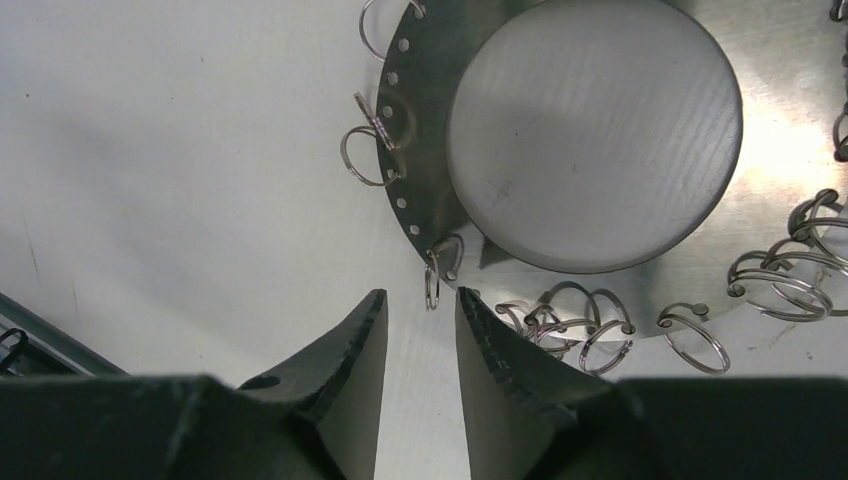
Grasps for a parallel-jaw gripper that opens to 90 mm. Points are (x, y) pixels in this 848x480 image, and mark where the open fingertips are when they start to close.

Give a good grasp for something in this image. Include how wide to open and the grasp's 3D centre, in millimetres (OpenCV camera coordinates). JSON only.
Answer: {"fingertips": [[670, 355], [735, 297]], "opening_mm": 29, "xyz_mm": [89, 27, 138]}

